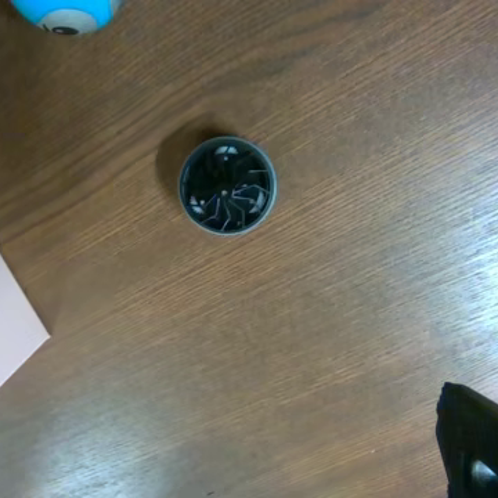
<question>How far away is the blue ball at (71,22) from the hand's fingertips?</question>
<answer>around 19.0cm</answer>
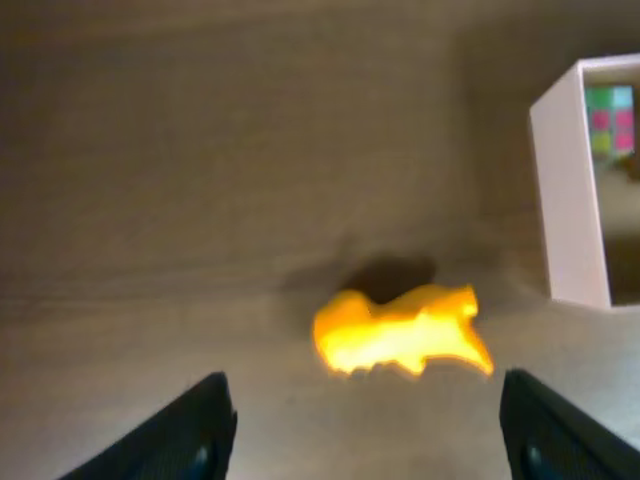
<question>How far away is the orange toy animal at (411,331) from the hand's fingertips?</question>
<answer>around 25.2cm</answer>
